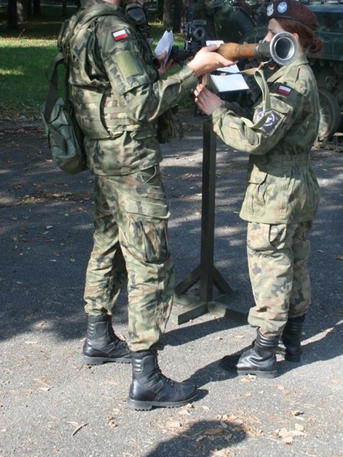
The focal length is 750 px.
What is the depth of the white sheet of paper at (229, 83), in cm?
362.7
